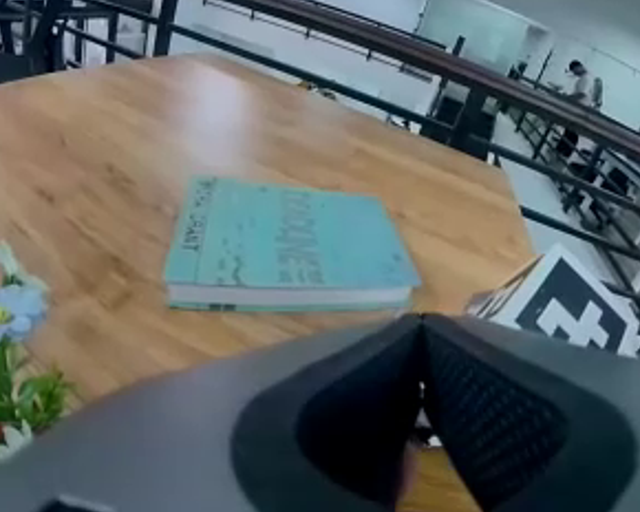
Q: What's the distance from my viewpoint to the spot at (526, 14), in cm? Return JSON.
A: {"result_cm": 345.1}
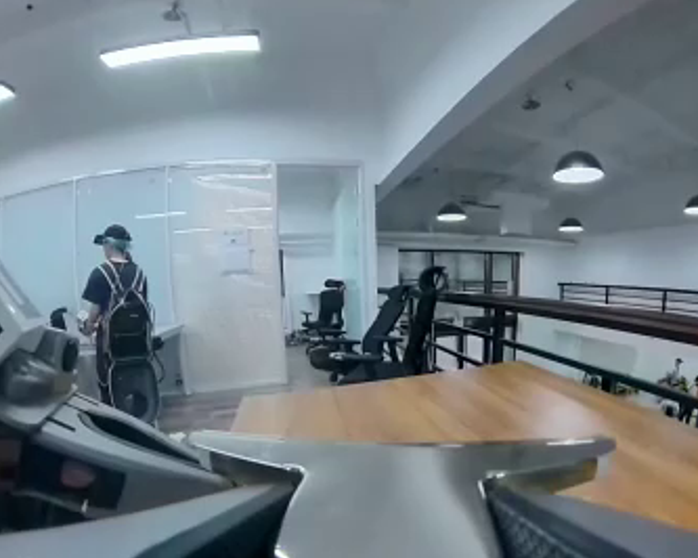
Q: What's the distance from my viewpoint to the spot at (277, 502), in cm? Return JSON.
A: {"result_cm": 7.1}
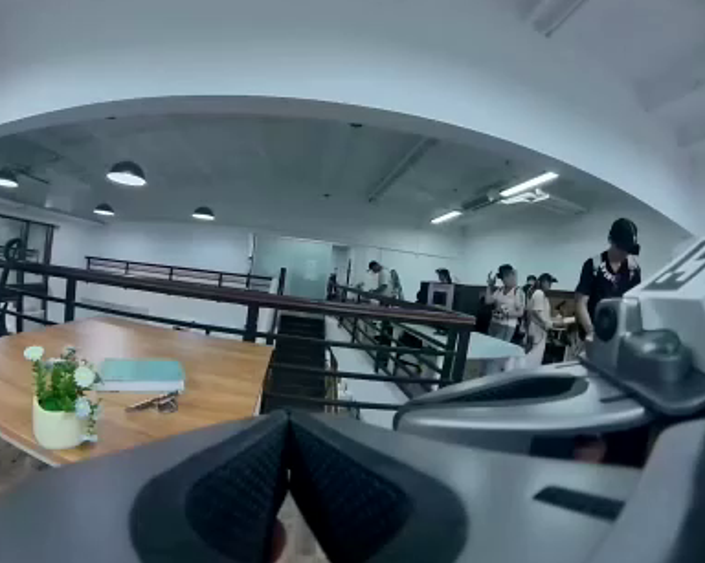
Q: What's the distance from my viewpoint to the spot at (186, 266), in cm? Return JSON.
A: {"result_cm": 547.4}
